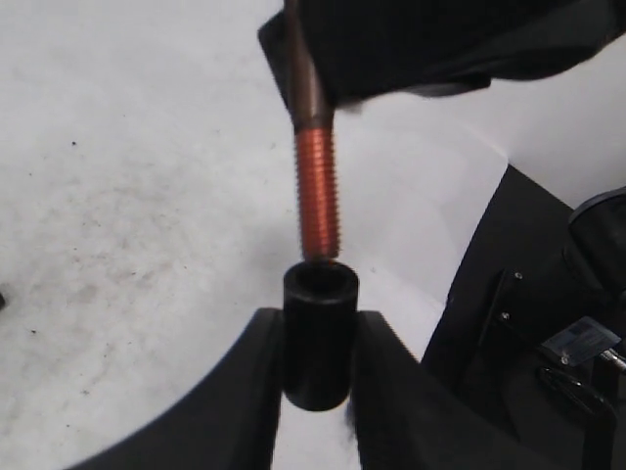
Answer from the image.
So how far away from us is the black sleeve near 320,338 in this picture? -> Estimated at 10.7 centimeters.
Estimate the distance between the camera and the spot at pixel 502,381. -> Approximately 44.1 centimeters.
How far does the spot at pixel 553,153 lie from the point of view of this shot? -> 69.9 centimeters or so.
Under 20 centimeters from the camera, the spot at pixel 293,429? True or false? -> False.
